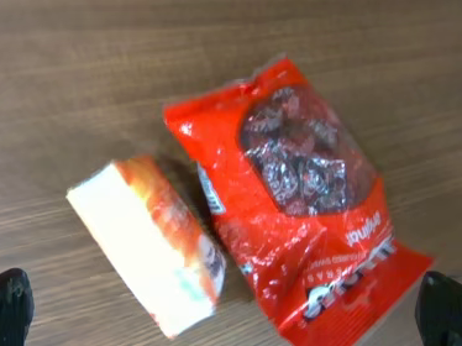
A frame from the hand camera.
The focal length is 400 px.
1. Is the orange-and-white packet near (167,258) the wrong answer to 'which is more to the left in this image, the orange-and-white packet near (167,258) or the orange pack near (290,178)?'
no
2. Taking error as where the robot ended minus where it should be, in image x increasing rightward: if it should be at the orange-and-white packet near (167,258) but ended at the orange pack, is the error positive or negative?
positive
